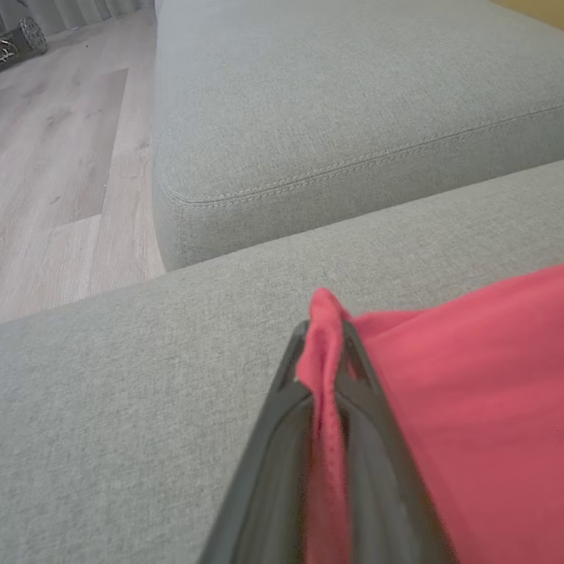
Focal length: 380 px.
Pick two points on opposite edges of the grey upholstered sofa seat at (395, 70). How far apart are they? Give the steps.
Actual size ~ 50.3 cm
Edges: (153, 139), (550, 27)
Apparent size = sqrt((550 - 153)**2 + (139 - 27)**2) = 412 px
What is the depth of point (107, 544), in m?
0.132
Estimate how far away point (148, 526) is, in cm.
13.4
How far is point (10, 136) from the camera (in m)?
1.422
